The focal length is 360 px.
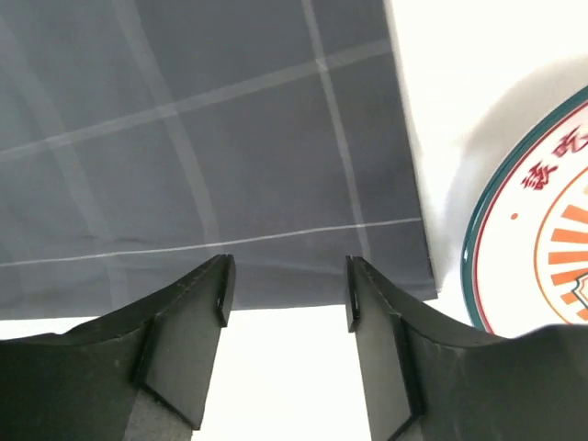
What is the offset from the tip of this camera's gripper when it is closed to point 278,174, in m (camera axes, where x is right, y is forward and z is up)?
(-0.008, 0.066, 0.045)

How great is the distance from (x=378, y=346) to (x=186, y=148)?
0.585ft

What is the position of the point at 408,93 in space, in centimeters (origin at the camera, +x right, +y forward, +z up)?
(5.3, 18.0, 6.3)

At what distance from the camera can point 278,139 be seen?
206 mm

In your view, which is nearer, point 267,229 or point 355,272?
point 355,272

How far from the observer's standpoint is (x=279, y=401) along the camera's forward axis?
0.30m

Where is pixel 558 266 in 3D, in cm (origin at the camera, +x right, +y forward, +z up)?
(13.6, 18.9, -2.6)

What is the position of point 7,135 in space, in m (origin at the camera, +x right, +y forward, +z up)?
(-0.216, 0.262, 0.060)

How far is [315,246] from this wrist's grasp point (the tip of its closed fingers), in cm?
7.5

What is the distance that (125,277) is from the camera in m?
0.28

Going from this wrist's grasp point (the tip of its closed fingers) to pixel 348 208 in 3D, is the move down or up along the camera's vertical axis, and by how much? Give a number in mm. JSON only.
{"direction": "up", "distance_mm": 25}

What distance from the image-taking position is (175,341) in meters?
0.09

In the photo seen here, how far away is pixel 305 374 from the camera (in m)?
0.28

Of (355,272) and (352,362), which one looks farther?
(352,362)

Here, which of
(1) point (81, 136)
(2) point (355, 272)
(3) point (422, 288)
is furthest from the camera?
(1) point (81, 136)

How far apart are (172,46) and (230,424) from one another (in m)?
0.31

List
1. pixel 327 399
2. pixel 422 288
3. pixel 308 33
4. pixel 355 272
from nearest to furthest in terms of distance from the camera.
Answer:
pixel 355 272 < pixel 308 33 < pixel 422 288 < pixel 327 399

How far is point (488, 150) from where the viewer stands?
0.593 feet

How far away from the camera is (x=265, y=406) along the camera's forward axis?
1.001ft

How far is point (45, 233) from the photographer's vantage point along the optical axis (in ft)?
0.95

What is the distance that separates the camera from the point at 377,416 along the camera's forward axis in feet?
0.31

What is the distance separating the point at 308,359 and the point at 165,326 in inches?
8.14

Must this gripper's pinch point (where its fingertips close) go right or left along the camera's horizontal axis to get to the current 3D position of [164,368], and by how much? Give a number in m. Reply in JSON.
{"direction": "left", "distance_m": 0.026}

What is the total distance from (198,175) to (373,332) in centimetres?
16.7

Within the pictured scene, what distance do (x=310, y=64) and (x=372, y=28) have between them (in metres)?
0.04

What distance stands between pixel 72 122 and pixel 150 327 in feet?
0.73

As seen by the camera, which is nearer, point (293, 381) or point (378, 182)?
point (378, 182)
